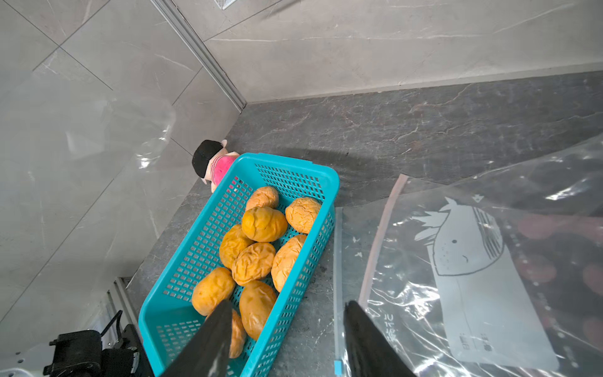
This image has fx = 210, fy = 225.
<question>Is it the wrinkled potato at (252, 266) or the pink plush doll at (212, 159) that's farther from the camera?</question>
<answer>the pink plush doll</answer>
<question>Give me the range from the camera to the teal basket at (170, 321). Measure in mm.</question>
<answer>381 mm</answer>
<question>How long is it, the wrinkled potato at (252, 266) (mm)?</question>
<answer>86 mm</answer>
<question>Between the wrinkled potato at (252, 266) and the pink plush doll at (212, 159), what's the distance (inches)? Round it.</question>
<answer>14 in</answer>
